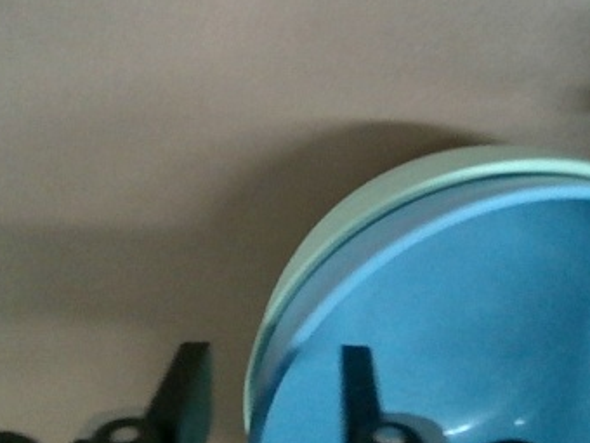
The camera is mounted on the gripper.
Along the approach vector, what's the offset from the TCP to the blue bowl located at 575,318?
5 centimetres

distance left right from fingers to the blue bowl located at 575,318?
Right: 9 centimetres

